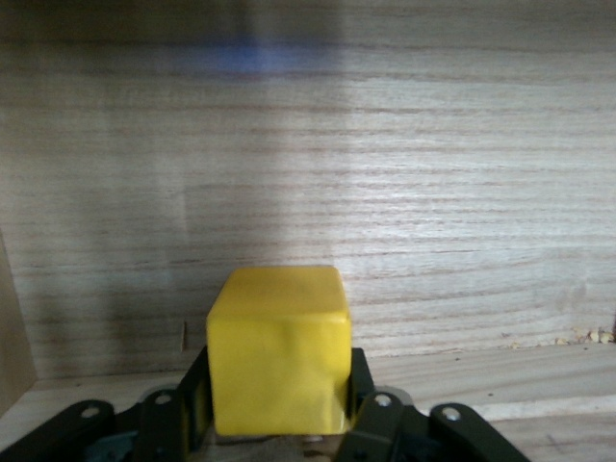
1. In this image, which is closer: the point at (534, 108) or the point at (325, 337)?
The point at (325, 337), it seems.
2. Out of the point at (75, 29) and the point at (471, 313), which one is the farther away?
Probably the point at (471, 313).
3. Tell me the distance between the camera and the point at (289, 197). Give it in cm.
16.5 cm.
